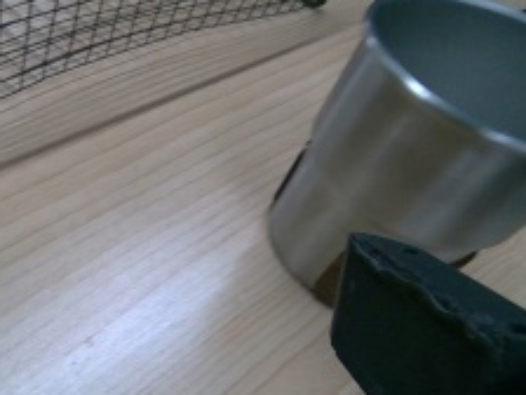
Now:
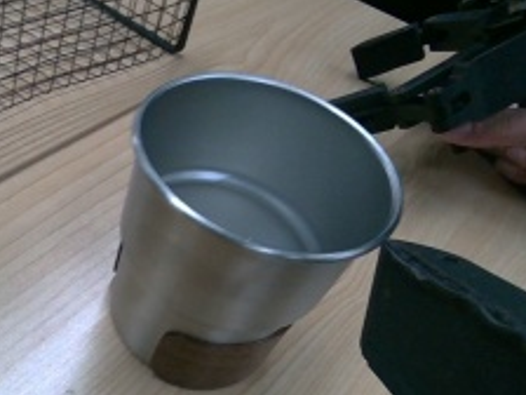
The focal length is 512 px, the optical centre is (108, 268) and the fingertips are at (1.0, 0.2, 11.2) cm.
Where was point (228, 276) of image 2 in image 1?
[444, 173]
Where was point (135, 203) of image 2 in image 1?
[355, 100]
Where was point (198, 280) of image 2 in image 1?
[405, 180]
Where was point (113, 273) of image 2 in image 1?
[273, 199]
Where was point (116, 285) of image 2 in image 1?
[282, 206]
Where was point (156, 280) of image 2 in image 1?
[353, 185]
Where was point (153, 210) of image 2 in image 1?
[379, 103]
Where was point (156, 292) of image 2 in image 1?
[348, 199]
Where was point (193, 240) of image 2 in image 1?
[419, 131]
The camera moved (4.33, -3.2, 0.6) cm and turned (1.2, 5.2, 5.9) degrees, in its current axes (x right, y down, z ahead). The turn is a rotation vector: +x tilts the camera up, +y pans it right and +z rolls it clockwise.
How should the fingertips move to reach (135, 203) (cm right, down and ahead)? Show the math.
In image 1: (355, 100)
Lens distortion: small
With the camera's turn undone = (355, 100) rotated by (-1.2, -5.2, -5.9) degrees = (282, 97)
Shift in x = 282 - 135 = 147 px
Pixels from centre = 282 - 108 = 174 px
Depth = (focal length * move right - pixels from centre * move ahead) / shift = (512 * 4.33 - 174 * 0.6) / 147 = (2216.96 - 104.4) / 147 = 2112.56 / 147 = 14.4 cm
Right of the camera = (x - centre x) * depth / focal length = (135 - 108) * 14.4 / 512 = 0.8 cm
Down from the camera = (y - centre y) * depth / focal length = (203 - 268) * 14.4 / 512 = -1.8 cm
From the fingertips = (right, down, depth) - fingertips = (0.8, -1.8, 14.4) - (1.0, 0.2, 11.2) = (-0.2, -2.0, 3.2) cm
Would closing now pinch that exact spot? no
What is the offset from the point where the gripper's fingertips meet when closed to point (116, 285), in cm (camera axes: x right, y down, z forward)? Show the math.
In image 1: (282, 206)
Lens distortion: small
With the camera's turn undone = (282, 206) rotated by (-1.2, -5.2, -5.9) degrees = (225, 204)
Shift in x = 225 - 116 = 109 px
Pixels from centre = 225 - 108 = 117 px
Depth = (focal length * move right - pixels from centre * move ahead) / shift = (512 * 4.33 - 117 * 0.6) / 109 = (2216.96 - 70.2) / 109 = 2146.76 / 109 = 19.7 cm
Right of the camera = (x - centre x) * depth / focal length = (116 - 108) * 19.7 / 512 = 0.3 cm
Down from the camera = (y - centre y) * depth / focal length = (285 - 268) * 19.7 / 512 = 0.7 cm
From the fingertips = (right, down, depth) - fingertips = (0.3, 0.7, 19.7) - (1.0, 0.2, 11.2) = (-0.7, 0.5, 8.5) cm
Would closing now pinch that exact spot? no
